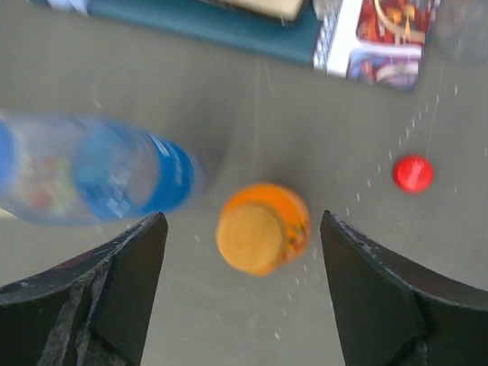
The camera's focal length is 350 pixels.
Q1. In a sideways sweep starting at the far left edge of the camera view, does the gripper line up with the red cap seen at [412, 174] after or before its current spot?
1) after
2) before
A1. 1) after

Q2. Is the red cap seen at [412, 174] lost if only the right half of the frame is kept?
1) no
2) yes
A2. 1) no

